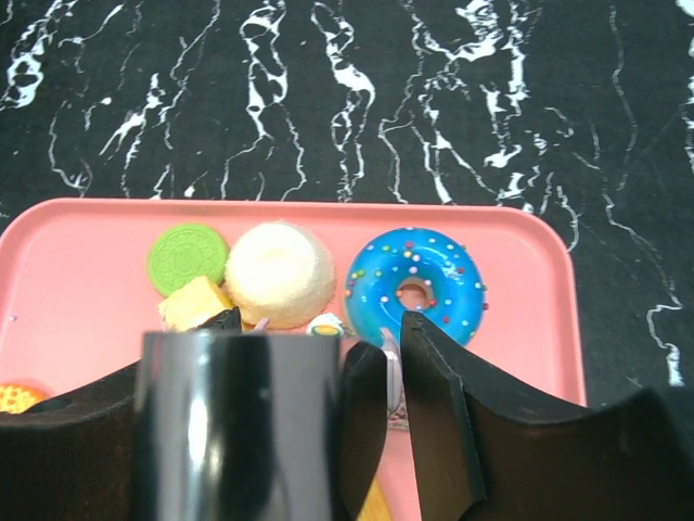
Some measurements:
Measuring the gap starting at the gripper and ending at the green disc at (187, 255), which direction would the ruler point, from the camera's view, left or right?
Answer:
Left
To put a marker next to the green disc at (187, 255) on the side nearest the blue donut at (413, 254), should it go on the left or right of the green disc at (187, 255) in the photo?
Answer:
Right
